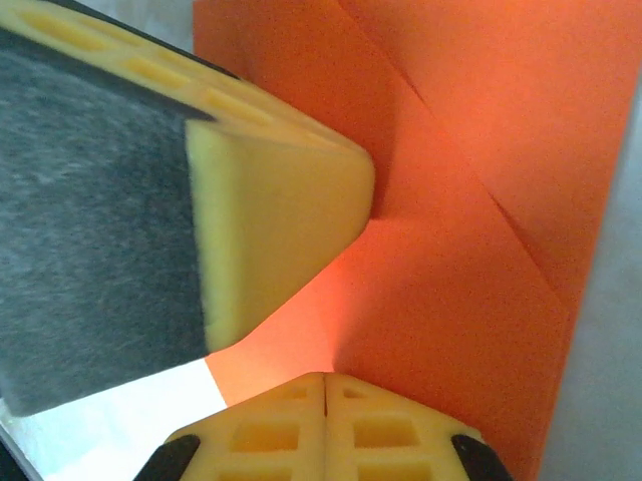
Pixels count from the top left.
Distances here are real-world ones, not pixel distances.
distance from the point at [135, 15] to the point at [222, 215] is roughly 10.1 cm
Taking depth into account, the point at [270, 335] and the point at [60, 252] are 6.6 cm apart.
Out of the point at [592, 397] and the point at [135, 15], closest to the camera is the point at [592, 397].
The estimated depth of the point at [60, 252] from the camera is 4.8 cm.
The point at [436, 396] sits 8.0 cm from the camera.
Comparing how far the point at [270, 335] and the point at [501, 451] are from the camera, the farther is the point at [270, 335].
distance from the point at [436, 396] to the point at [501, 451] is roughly 1.5 cm
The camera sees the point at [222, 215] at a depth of 5.0 cm.
